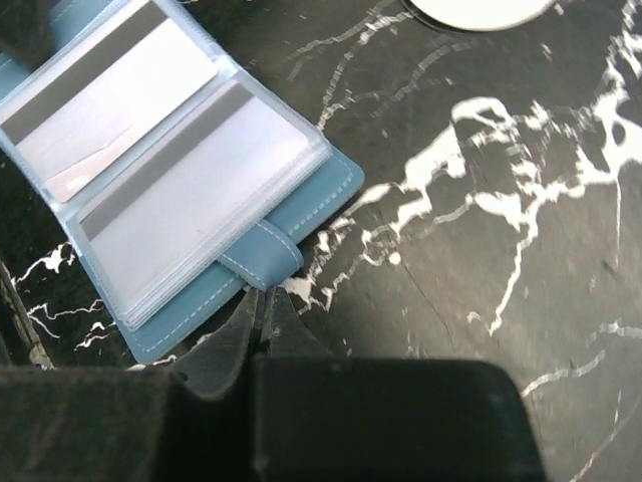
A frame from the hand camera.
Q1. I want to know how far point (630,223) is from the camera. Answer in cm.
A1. 16.4

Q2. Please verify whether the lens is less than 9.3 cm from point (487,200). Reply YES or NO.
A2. NO.

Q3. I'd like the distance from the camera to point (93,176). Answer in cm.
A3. 17.2

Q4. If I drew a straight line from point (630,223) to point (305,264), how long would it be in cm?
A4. 11.9

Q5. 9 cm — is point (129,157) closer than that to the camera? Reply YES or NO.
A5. NO.

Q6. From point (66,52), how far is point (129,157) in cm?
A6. 5.9

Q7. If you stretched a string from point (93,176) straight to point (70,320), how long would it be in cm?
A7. 6.4

